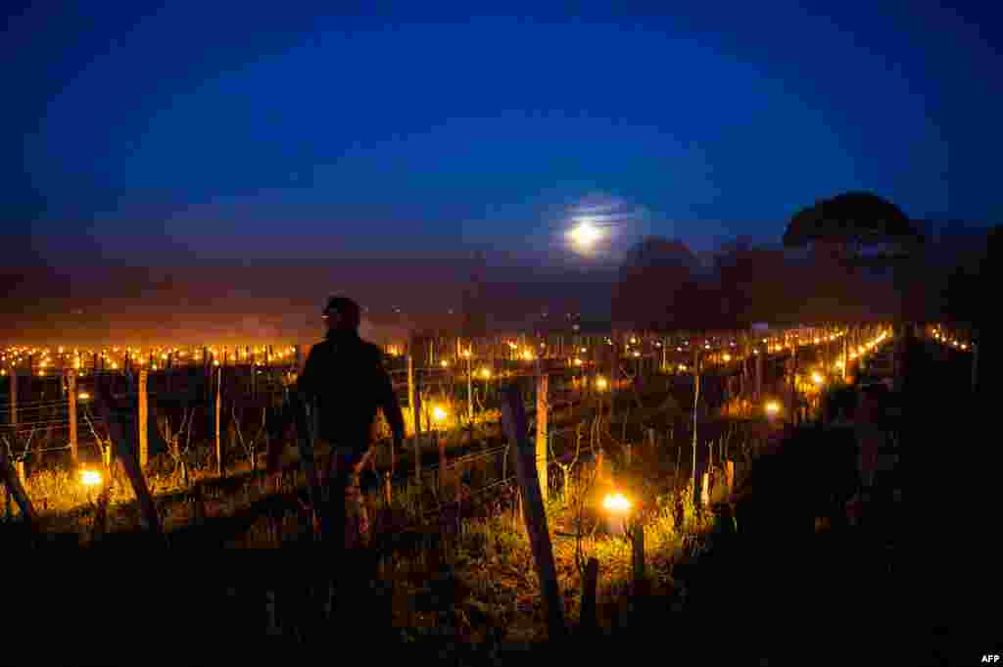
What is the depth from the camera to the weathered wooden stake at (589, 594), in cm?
297.1
